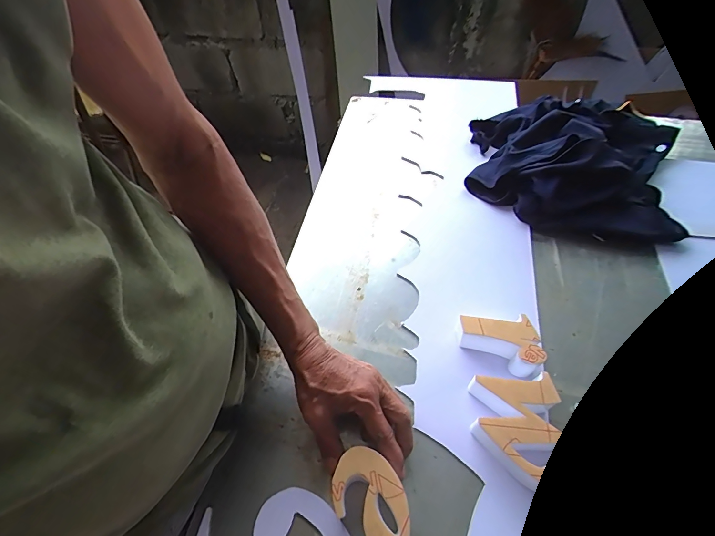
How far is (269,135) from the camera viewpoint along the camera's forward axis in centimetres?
170.9

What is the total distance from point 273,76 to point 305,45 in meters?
0.21

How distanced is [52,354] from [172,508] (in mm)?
215

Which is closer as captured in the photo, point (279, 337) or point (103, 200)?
point (103, 200)

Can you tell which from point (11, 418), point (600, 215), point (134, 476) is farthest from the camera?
point (600, 215)

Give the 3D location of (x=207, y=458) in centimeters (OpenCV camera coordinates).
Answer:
(-13.8, 17.5, 34.1)

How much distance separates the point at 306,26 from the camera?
1239 millimetres

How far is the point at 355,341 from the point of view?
0.48 metres

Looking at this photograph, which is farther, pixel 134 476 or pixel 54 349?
pixel 134 476

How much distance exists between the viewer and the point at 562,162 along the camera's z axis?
1.794 feet

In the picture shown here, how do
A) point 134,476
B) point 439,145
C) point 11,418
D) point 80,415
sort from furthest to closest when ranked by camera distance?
point 439,145
point 134,476
point 80,415
point 11,418

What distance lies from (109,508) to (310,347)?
20.1cm

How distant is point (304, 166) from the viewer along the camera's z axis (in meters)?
1.74

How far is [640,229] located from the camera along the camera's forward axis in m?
0.55

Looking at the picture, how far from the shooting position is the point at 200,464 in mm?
334

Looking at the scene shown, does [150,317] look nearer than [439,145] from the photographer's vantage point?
Yes

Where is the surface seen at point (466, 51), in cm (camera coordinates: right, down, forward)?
(38.2, -75.9, 129.7)

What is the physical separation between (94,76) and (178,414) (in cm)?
23.2

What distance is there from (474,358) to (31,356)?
414 mm

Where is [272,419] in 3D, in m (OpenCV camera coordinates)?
(-0.097, 0.174, 0.425)

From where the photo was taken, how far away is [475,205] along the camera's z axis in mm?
603

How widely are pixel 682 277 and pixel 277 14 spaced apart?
132.5cm

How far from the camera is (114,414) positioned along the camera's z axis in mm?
215
